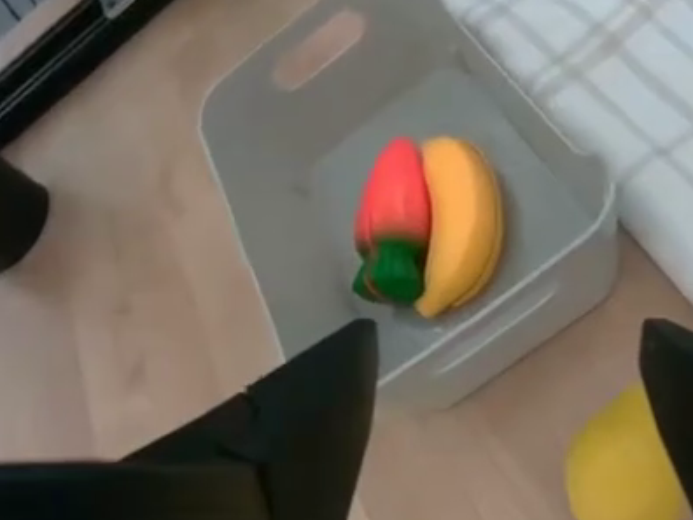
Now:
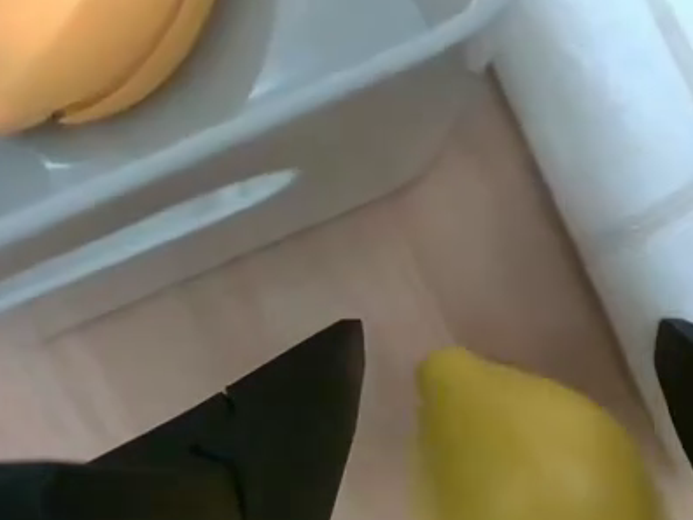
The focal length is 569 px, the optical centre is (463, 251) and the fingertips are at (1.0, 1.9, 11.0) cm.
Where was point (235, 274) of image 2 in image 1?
[531, 364]
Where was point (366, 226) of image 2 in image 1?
[586, 328]
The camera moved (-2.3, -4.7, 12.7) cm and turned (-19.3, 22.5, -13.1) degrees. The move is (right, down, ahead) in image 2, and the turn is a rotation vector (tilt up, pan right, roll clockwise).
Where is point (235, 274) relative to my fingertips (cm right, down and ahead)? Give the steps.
In image 1: (531, 364)
Lens distortion: small
Without the rotation = (531, 364) rotated by (19.3, -22.5, 13.1) degrees = (298, 156)
Disparity in y = 156 − 274 = -118 px
Pixels from centre = 156 − 251 = -95 px
Depth = (focal length × move down − pixels from centre × move ahead) / disparity = (569 × (-4.7) − (-95) × 12.7) / (-118) = (-2674.3 − (-1206.5)) / (-118) = -1467.8 / (-118) = 12.4 cm
Right of the camera = (x − centre x) × depth / focal length = (235 − 463) × 12.4 / 569 = -5.0 cm
Down from the camera = (y − centre y) × depth / focal length = (274 − 251) × 12.4 / 569 = 0.5 cm
From the fingertips = (right, down, depth) − fingertips = (-5.0, 0.5, 12.4) − (1.0, 1.9, 11.0) = (-6.0, -1.4, 1.4) cm
Would the fingertips close on that exact spot? no
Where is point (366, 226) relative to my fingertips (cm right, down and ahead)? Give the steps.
In image 1: (586, 328)
Lens distortion: small
Without the rotation = (586, 328) rotated by (19.3, -22.5, 13.1) degrees = (361, 134)
Disparity in y = 134 − 226 = -92 px
Pixels from centre = 134 − 251 = -117 px
Depth = (focal length × move down − pixels from centre × move ahead) / disparity = (569 × (-4.7) − (-117) × 12.7) / (-92) = (-2674.3 − (-1485.9)) / (-92) = -1188.4 / (-92) = 12.9 cm
Right of the camera = (x − centre x) × depth / focal length = (366 − 463) × 12.9 / 569 = -2.2 cm
Down from the camera = (y − centre y) × depth / focal length = (226 − 251) × 12.9 / 569 = -0.6 cm
From the fingertips = (right, down, depth) − fingertips = (-2.2, -0.6, 12.9) − (1.0, 1.9, 11.0) = (-3.2, -2.5, 1.9) cm
Would the fingertips close on that exact spot? no
